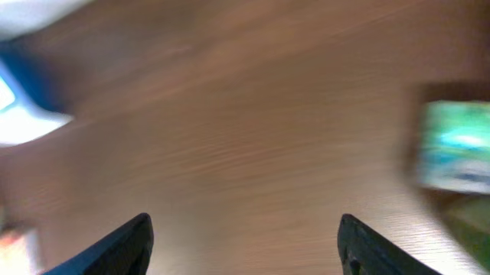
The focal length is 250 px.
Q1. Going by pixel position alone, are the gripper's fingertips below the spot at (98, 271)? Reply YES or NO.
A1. NO.

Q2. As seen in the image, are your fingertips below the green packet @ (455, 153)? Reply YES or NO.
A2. YES.

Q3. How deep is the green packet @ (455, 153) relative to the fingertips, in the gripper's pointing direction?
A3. 0.110 m.

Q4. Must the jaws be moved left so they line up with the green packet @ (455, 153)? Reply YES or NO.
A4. NO.

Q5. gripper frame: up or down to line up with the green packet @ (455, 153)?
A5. Down.

